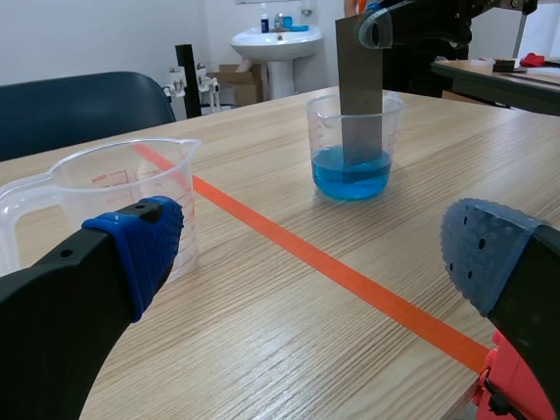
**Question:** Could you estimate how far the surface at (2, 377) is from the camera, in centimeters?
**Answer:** 6.0 cm

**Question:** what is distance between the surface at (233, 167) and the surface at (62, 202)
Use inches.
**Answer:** 10.1 in

